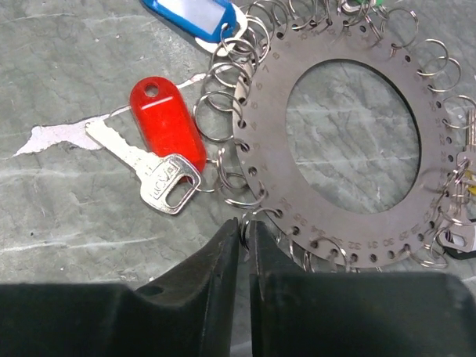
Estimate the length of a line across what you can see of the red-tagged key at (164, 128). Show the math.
Physical span ~ 2.2 cm
Opposite edges: (145, 137), (191, 116)
Apparent span = sqrt((191 - 145)**2 + (137 - 116)**2) = 51 px
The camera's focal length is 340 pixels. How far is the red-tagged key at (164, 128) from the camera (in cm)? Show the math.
Depth = focal length * physical span / apparent span = 340 * 2.2 / 51 = 14.7 cm
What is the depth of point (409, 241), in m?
0.18
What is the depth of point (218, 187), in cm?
15.5
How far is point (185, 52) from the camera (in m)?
0.16
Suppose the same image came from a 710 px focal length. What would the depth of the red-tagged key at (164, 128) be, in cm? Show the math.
Depth = focal length * physical span / apparent span = 710 * 2.2 / 51 = 30.6 cm
